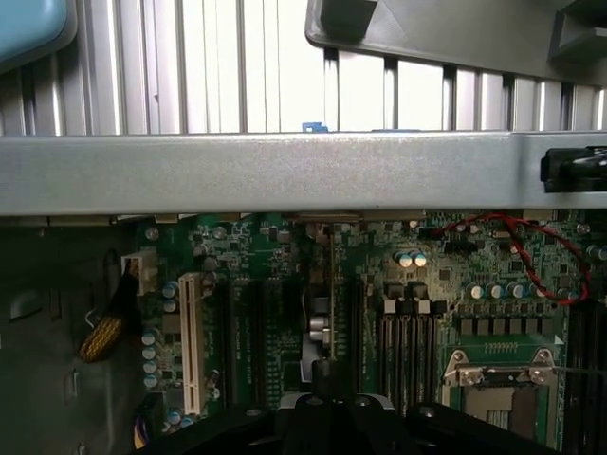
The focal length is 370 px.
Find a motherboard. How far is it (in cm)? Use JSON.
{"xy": [432, 313], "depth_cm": 22.3}
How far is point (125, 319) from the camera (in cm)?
17.4
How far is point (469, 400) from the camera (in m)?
0.24
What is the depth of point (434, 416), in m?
0.10
